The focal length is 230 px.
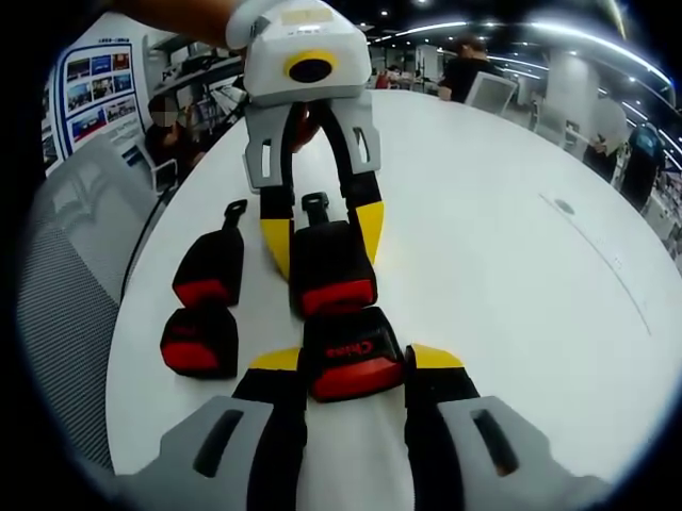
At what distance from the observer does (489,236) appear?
193 mm

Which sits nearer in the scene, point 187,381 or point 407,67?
point 187,381

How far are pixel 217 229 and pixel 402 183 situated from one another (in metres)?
0.229

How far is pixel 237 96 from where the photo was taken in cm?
72.5

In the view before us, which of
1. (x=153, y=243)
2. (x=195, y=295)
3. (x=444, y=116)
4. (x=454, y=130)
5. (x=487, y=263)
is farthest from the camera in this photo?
(x=444, y=116)

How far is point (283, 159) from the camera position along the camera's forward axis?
0.143 metres

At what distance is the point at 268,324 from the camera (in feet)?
0.466

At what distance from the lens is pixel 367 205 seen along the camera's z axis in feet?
0.512

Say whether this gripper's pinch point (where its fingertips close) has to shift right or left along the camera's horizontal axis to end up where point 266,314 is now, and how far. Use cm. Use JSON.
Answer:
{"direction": "left", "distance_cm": 6.1}

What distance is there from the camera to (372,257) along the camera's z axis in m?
0.166

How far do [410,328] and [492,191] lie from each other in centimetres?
24.5

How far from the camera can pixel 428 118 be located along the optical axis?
1.895 ft

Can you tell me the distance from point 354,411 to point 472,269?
0.139m

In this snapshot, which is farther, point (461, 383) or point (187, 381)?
point (187, 381)

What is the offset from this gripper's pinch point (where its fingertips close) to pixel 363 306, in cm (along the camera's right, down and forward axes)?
(0.6, -2.9, 0.8)

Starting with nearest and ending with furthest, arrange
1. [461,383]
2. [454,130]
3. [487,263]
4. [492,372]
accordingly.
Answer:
[461,383] < [492,372] < [487,263] < [454,130]

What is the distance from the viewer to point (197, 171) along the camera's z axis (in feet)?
1.276

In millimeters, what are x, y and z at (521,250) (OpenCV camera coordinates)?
(173, -1, 176)

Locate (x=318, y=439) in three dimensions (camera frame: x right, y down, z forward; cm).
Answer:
(-1.6, 9.9, 8.8)

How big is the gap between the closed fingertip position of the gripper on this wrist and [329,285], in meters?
0.045

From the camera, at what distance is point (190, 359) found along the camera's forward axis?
97 mm

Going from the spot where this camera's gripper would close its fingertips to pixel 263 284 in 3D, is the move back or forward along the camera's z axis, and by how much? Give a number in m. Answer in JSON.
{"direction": "forward", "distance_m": 0.042}

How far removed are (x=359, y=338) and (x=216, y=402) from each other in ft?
0.249

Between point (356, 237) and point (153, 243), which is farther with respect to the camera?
point (153, 243)

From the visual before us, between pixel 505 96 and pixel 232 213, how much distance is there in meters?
1.585

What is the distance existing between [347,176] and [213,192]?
0.848 feet

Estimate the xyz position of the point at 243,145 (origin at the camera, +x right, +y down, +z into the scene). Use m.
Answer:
(-0.264, -0.271, 0.482)
